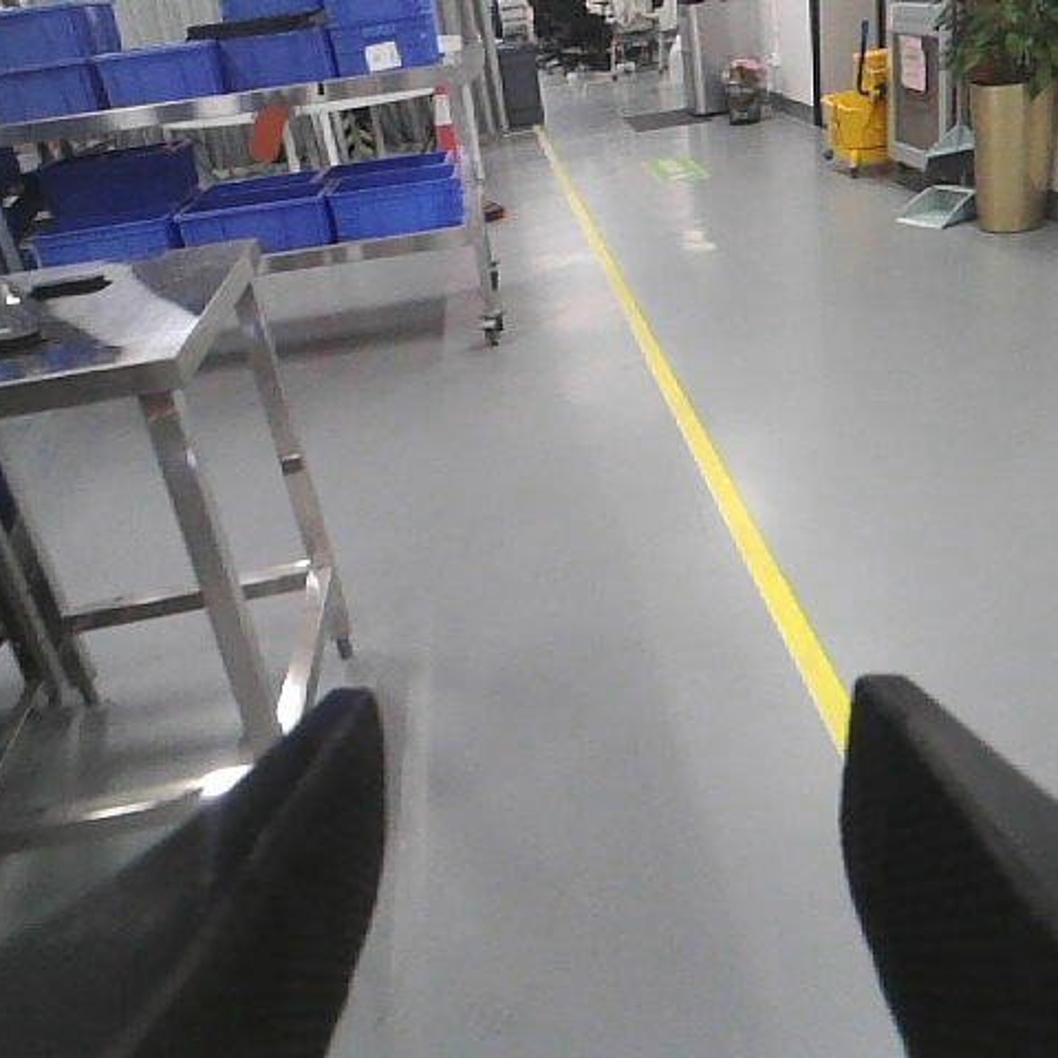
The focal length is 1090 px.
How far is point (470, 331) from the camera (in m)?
3.84
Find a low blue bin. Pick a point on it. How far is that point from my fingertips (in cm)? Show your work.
Where the fingertips would meet: at (616, 757), depth ≈ 12.0 cm
Low blue bin: at (173, 71), depth ≈ 336.2 cm
Ahead = object depth − fingertip depth = 336.2 − 12.0 = 324.2 cm
Right of the fingertips ≈ -134.3 cm
Down from the fingertips ≈ -129.0 cm
Distance = √(ahead² + right² + down²) = √(324.2² + (-134.3)² + (-129.0)²) = 373.9 cm
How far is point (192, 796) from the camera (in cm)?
148.3
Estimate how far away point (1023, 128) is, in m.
3.96
